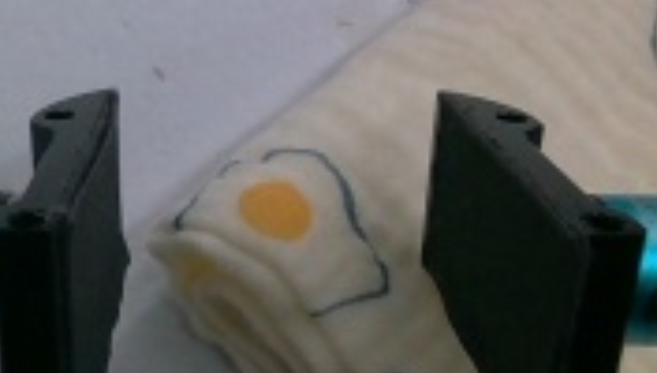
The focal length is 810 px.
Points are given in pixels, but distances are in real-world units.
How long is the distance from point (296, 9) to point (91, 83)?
0.043 m

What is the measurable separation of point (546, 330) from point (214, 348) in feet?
0.178

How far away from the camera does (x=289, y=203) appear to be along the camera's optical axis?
0.112m

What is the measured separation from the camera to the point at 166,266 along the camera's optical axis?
0.372 feet

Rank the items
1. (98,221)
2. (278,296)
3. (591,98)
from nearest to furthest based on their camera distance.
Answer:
(98,221), (278,296), (591,98)

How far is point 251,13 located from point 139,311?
0.196 ft

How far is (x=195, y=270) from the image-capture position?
0.107 m

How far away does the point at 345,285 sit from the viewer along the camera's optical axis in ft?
0.358

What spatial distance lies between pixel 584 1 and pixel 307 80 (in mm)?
51

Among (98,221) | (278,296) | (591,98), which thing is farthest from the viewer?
(591,98)

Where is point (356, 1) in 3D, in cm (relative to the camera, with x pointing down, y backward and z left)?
(-3.6, -15.6, -0.5)

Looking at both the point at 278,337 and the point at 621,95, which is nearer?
the point at 278,337

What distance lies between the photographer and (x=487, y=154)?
88 millimetres

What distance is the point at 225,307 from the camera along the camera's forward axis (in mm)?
110

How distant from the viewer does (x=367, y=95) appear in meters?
0.113

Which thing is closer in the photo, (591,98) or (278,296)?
(278,296)

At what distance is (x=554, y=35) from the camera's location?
0.144m

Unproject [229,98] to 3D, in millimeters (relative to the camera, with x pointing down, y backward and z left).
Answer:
(-15, -137, 17)

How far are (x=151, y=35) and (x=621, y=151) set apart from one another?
0.076m

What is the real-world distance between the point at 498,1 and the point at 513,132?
0.201 ft

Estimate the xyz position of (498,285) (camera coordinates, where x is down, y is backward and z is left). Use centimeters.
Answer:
(1.0, -8.6, -1.6)

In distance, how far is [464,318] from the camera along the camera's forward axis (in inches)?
3.67
